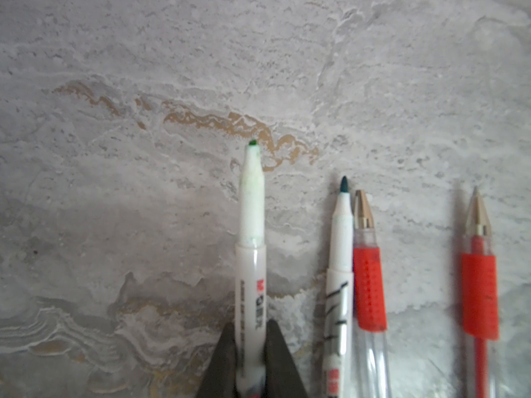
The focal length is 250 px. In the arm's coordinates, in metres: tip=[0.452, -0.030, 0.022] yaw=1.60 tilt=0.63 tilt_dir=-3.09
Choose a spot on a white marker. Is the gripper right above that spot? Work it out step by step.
White marker: at (339, 273)
Spot straight below the gripper: (251, 331)
Gap right in the picture: about 0.035 m
Gap up in the picture: about 0.021 m
Picture right, in the arm's axes = (cos(yaw), sin(yaw)) = (cos(1.60), sin(1.60)) = (-0.029, 1.000)
Picture up, in the arm's axes = (-sin(yaw), cos(yaw)) = (-1.000, -0.029)
Move = gap right * picture right + gap up * picture up = 0.035 * (-0.029, 1.000) + 0.021 * (-1.000, -0.029) = (-0.022, 0.034) m
Target = tip + move = (0.452, -0.030) + (-0.022, 0.034) = (0.430, 0.004) m
Distance to move = sqrt((-0.022)^2 + 0.034^2) = 0.040 m
Lined up (within 0.02 m)? 0.040 >= 0.02, so no
